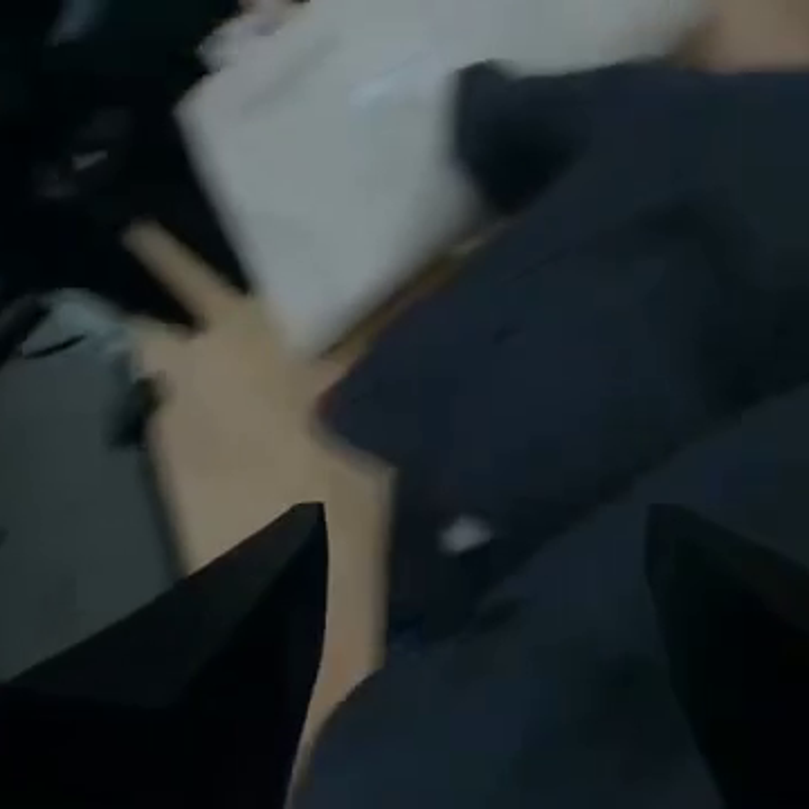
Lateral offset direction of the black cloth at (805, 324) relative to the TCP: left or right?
right
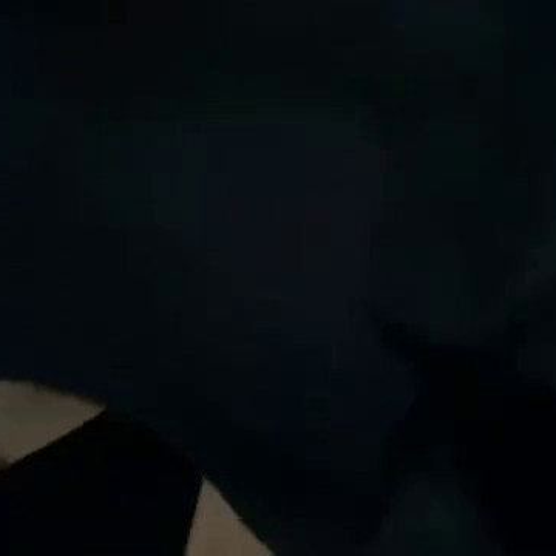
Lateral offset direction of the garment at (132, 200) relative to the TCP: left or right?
left
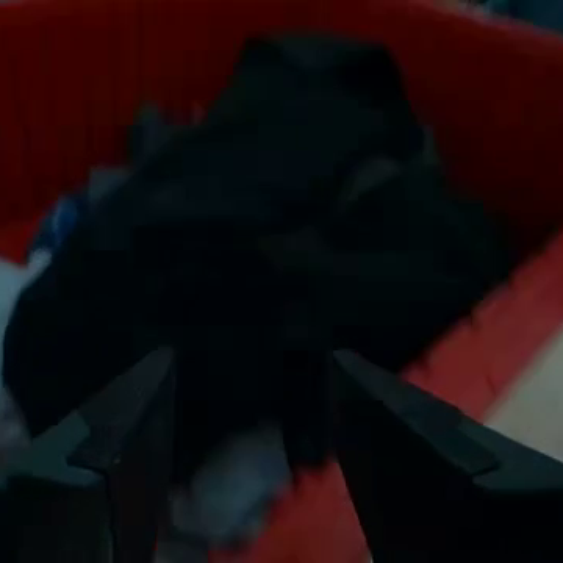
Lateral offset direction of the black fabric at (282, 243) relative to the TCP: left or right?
right
